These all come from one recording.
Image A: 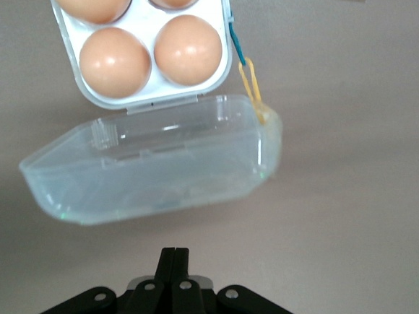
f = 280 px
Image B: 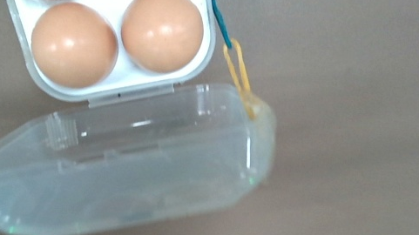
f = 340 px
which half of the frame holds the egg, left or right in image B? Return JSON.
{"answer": "left"}
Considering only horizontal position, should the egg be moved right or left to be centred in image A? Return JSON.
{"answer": "right"}
